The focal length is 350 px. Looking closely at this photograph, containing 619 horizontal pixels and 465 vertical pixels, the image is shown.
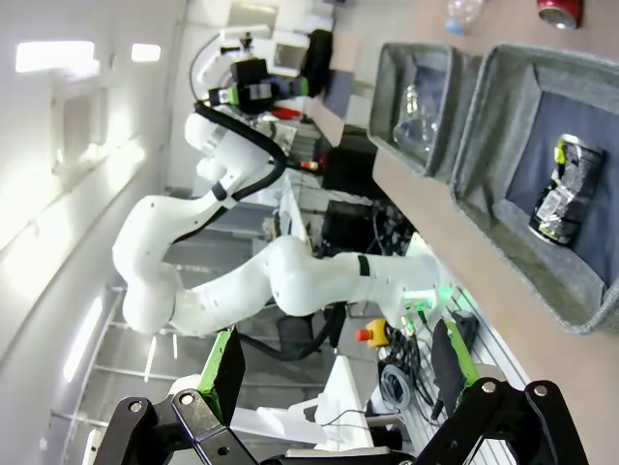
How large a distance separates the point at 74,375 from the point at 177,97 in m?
3.527

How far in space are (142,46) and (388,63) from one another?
344.0cm

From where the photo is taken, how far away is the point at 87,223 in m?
2.509

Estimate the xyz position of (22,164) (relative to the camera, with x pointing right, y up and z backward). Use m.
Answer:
(-1.707, 0.459, -1.604)

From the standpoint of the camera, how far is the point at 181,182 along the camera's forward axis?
468.8 centimetres

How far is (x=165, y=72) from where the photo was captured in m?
3.849

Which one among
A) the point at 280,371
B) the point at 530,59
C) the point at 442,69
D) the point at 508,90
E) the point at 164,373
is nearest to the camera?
the point at 530,59

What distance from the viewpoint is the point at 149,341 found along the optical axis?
285.8 cm

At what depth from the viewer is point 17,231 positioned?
162.4 centimetres

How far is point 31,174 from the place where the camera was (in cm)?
171.1

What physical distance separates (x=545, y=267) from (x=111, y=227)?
135.88 inches

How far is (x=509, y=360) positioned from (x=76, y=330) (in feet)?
9.805

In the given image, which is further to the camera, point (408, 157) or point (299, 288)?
point (299, 288)

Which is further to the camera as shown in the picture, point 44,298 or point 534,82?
point 44,298

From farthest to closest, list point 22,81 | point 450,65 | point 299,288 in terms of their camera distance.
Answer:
point 22,81
point 299,288
point 450,65

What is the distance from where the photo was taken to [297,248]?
0.771 m

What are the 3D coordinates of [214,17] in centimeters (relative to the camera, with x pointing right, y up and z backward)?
(-119.3, 284.1, -381.6)

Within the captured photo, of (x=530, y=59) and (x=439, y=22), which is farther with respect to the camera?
(x=439, y=22)

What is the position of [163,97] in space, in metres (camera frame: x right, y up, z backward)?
(-1.795, 1.790, -3.953)

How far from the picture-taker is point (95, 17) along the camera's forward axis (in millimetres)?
2039

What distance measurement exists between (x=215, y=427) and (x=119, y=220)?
11.971ft

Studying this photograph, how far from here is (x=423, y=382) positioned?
0.779 meters

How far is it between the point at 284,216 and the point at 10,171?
71.04 inches
